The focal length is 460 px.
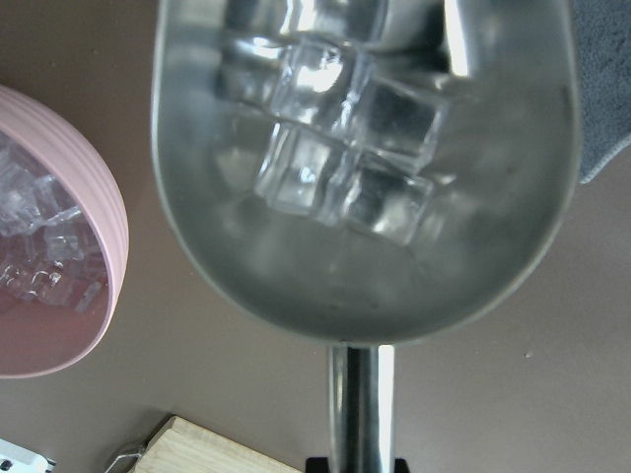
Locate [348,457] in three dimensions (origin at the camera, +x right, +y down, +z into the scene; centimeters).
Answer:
(0.5, 3.7, 7.6)

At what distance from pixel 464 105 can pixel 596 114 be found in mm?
226

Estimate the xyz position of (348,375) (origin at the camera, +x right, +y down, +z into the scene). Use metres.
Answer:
(0.005, 0.024, 0.078)

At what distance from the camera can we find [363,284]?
98 millimetres

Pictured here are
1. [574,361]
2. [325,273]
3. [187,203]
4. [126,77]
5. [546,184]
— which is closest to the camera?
[325,273]

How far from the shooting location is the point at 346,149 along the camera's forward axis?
10.2 centimetres

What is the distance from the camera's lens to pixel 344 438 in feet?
0.25

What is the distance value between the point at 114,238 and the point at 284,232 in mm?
191

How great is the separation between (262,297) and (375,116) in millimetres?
47

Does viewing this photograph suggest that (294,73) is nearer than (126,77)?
Yes

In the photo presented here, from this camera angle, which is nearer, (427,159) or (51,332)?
(427,159)

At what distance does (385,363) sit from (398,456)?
0.46m

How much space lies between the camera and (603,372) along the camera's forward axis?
408 millimetres

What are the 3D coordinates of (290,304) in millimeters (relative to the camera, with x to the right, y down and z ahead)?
(-6, 15, 96)

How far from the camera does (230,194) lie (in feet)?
0.38

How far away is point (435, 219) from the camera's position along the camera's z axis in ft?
0.35

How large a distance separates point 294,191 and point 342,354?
4.0 cm

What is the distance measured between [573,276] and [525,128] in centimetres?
25.5

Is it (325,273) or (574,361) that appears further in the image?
(574,361)

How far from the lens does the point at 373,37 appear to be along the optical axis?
0.10 metres

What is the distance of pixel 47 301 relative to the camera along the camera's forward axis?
1.085 ft

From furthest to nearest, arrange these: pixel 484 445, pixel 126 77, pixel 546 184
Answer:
pixel 484 445 > pixel 126 77 > pixel 546 184

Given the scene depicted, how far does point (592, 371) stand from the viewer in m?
0.41
